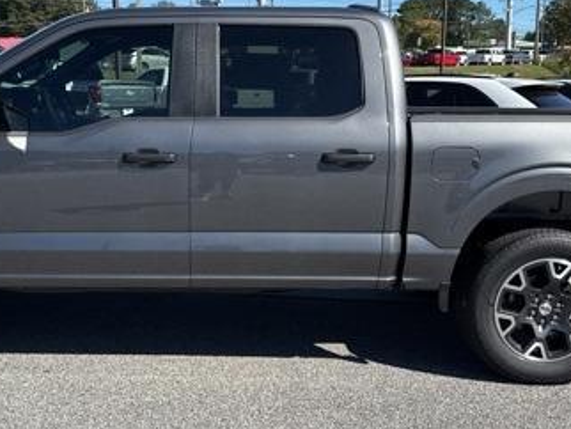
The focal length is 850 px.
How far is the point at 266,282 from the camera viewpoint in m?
4.46

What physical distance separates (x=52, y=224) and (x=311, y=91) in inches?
59.1

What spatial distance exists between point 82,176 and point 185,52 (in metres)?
0.83

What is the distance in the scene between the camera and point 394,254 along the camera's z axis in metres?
4.44

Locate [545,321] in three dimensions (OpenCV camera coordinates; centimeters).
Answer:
(135, 56, 457)

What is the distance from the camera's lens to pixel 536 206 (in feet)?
15.3

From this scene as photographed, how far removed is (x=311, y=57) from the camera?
4.41m

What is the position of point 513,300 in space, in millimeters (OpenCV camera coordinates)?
(1192, 450, 4572)

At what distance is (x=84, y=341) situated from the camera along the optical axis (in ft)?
16.5

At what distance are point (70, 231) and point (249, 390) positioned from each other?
1233mm

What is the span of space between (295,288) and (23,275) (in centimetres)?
142

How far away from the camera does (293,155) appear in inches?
168

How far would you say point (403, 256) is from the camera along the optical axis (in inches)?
175

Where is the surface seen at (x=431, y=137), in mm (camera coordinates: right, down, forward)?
(735, -391, 4344)

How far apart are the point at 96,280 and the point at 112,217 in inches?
14.1

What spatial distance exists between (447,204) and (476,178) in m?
0.19

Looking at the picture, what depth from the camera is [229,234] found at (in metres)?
4.35

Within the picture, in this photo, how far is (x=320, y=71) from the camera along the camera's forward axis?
440 centimetres
